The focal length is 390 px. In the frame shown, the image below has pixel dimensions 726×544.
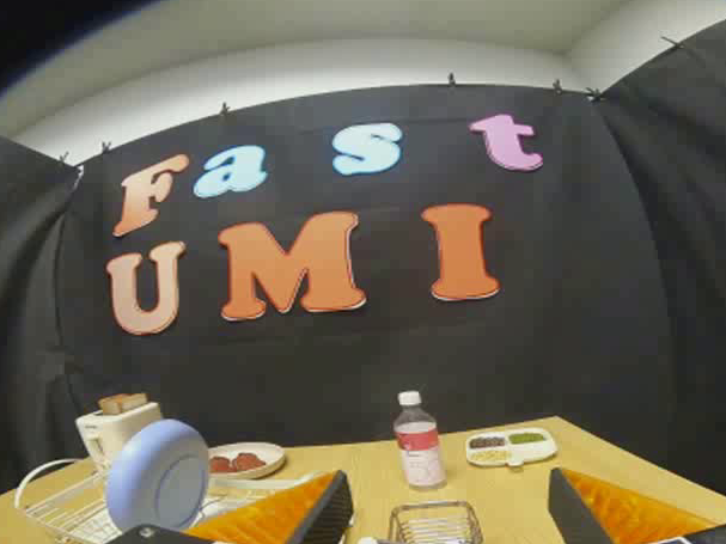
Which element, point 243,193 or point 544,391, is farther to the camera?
point 243,193

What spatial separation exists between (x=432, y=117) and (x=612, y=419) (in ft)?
3.317

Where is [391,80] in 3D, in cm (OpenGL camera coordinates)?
(5.7, 72.4, -113.9)

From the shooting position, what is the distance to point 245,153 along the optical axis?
0.995 metres

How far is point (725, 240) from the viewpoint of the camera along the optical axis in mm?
617

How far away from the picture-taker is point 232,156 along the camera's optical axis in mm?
998

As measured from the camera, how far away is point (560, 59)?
1.197m

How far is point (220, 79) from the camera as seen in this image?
4.123 feet

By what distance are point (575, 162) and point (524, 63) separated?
0.619m

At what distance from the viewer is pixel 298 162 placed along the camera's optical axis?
3.185 ft

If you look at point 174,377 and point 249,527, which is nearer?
point 249,527

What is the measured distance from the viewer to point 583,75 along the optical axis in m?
1.126

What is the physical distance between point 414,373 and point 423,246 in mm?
327

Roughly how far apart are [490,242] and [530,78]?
791 millimetres

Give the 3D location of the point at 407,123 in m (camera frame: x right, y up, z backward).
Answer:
(0.098, 0.459, -0.978)

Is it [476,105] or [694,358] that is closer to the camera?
[694,358]

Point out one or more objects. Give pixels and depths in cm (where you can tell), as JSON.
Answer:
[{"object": "pale blue plate", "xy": [157, 475]}, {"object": "white wire dish rack", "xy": [62, 507]}, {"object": "divided white tray", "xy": [512, 446], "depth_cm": 56.6}, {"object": "toaster", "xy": [116, 428], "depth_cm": 60.7}, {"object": "plastic bottle", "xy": [419, 442], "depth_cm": 47.2}]

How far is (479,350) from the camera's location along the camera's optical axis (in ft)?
2.680
